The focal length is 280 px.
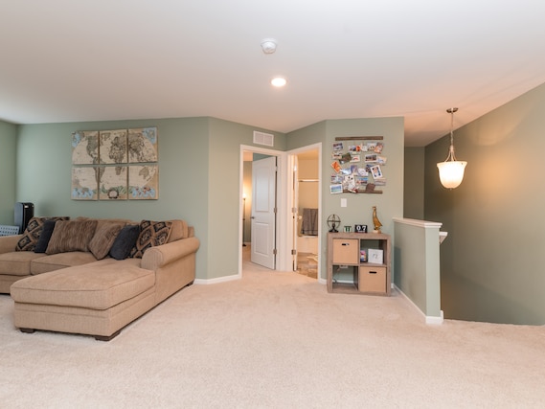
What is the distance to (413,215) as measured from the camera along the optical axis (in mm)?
5764

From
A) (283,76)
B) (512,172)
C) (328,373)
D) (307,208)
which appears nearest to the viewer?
(328,373)

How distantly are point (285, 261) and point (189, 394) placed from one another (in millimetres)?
3171

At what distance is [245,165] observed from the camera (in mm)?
7579

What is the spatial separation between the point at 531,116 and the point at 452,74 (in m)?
1.10

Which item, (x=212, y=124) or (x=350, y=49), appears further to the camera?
(x=212, y=124)

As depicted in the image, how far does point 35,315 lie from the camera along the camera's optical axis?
2.27m

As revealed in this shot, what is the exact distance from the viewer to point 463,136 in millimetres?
4264

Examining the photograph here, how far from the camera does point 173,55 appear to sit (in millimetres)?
2286

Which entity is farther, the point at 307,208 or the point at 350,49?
the point at 307,208

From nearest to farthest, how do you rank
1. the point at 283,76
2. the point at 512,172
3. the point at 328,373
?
1. the point at 328,373
2. the point at 283,76
3. the point at 512,172

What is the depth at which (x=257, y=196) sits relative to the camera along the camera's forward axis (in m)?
5.13

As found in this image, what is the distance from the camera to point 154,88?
2957 millimetres

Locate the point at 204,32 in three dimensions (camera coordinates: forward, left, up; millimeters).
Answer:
(1978, 478, 1211)

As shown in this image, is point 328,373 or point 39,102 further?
point 39,102

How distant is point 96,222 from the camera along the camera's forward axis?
3586mm

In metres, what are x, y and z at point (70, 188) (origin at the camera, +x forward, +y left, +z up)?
(4.23, 3.06, 0.25)

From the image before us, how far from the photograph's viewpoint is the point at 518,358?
2.04 meters

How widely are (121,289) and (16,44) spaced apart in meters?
2.06

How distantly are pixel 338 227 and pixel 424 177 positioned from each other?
9.51 feet

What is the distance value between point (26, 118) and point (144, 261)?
3161mm

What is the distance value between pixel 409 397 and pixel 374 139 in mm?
3052

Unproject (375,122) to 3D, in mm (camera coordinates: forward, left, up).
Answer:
(3876, -1408, 1123)
